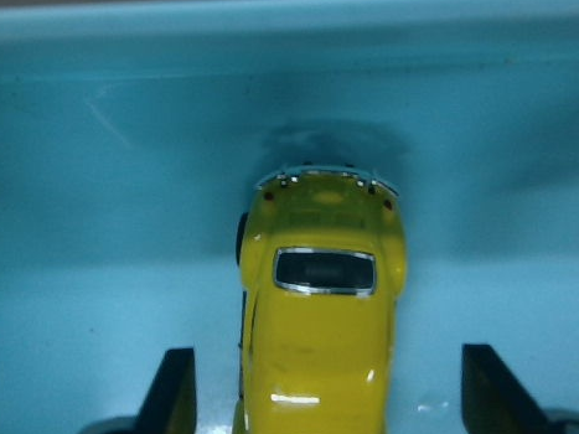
> Calculate the end-effector-frame translation, excluding approach, that aligns the gripper with the yellow beetle car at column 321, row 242. I need it in centimeters.
0.3 centimeters left / 4.1 centimeters up.
